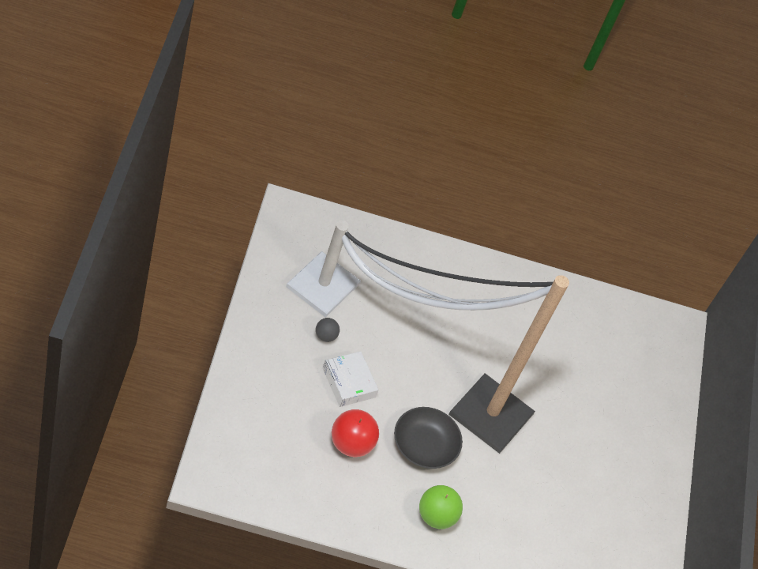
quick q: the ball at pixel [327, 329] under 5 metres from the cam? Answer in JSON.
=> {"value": true}
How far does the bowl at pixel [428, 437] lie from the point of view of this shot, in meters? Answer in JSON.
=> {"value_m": 2.79}
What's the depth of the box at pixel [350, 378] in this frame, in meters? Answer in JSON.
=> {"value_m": 2.80}
